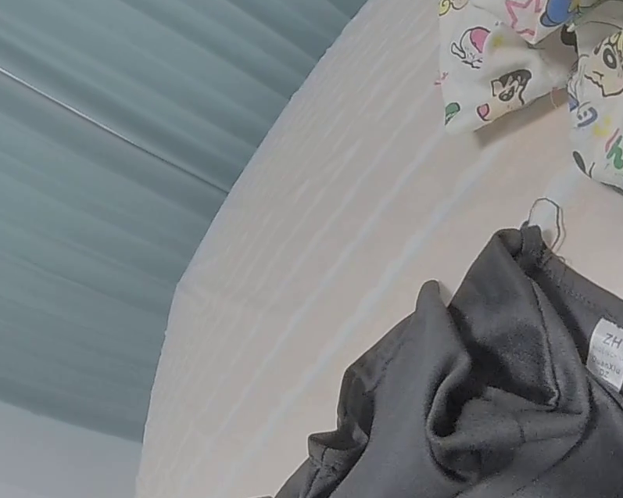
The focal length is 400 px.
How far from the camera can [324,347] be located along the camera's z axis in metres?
0.325

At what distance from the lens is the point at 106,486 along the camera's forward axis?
6.674ft

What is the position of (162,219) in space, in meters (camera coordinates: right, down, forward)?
(-0.584, -0.119, 1.636)

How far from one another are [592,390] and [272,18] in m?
1.487

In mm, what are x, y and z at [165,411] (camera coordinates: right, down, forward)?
(-323, 326, 837)

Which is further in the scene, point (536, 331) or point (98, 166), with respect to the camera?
point (98, 166)

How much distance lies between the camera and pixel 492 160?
0.791ft

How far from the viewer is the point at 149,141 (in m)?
1.481

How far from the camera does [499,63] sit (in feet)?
0.683

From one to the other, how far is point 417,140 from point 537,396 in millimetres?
265

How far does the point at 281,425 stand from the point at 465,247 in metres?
0.220

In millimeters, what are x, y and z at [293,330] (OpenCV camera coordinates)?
(-19, 76, 392)

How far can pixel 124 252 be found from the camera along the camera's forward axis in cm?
169.5

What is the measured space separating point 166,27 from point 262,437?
1380 mm

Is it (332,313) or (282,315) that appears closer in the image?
(332,313)

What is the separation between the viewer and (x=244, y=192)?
3.416 feet

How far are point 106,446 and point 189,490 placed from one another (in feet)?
7.085

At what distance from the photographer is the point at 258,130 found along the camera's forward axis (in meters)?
1.499

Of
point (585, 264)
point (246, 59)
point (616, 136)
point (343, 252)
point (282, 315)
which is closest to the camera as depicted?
point (616, 136)

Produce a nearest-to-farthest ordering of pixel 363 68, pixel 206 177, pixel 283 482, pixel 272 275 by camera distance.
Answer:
pixel 283 482, pixel 272 275, pixel 363 68, pixel 206 177

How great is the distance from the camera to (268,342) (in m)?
0.438

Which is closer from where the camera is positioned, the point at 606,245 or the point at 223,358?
the point at 606,245

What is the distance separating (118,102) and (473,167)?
1.466m
